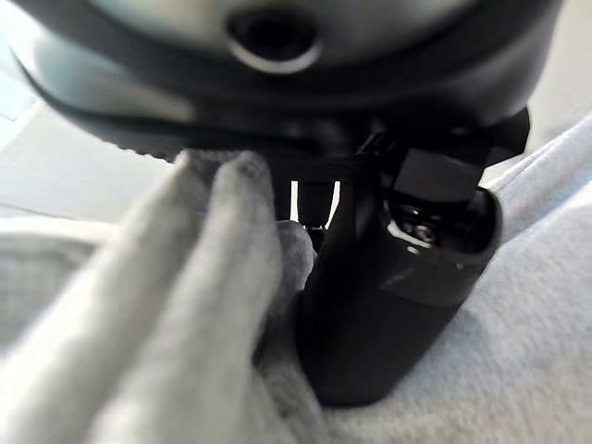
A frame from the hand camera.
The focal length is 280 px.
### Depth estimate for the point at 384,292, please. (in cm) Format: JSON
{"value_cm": 6.4}

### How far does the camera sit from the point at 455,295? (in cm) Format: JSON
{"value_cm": 6.3}

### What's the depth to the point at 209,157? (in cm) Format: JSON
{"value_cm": 7.2}

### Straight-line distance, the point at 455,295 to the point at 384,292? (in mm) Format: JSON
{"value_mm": 16}

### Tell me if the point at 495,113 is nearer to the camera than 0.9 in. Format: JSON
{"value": false}

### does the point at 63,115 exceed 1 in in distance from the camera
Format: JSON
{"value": true}

